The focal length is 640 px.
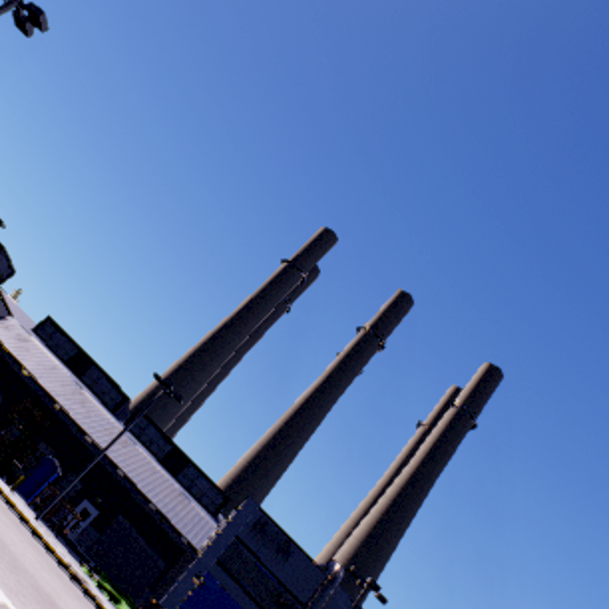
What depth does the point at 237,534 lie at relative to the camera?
1751 inches

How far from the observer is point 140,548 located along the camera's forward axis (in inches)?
1963

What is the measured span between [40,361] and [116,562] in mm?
15940

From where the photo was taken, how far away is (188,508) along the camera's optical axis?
49.7 m

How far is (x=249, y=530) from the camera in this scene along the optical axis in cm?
4474

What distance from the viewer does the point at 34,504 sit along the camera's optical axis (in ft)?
152

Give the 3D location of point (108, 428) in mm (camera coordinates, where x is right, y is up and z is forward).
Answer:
(-15405, -9125, 49922)

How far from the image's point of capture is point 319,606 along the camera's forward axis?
42.9 metres

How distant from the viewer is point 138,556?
49643 millimetres

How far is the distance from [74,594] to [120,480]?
975 inches

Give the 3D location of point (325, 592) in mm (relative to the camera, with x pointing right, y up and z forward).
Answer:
(965, -17486, 43227)

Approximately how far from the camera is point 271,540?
44847mm

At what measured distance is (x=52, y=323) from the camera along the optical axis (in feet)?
188

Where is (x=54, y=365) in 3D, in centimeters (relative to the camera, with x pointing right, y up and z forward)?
(-2073, -457, 5196)
